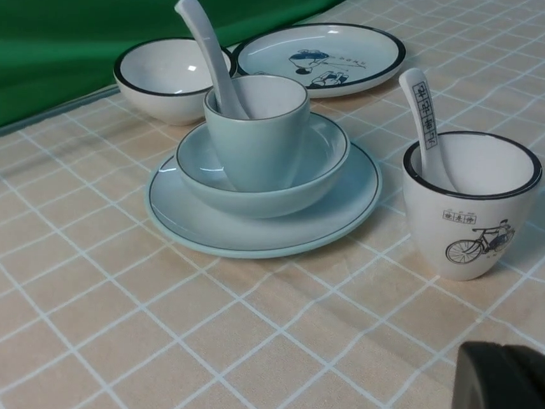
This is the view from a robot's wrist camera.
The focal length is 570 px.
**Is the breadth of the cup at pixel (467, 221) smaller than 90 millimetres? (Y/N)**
Y.

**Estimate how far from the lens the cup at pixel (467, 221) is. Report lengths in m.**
0.318 metres.

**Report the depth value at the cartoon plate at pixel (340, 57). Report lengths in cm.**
The cartoon plate at pixel (340, 57) sits about 65.7 centimetres away.

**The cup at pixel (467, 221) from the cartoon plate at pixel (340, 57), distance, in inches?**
Best guess: 15.4 inches.

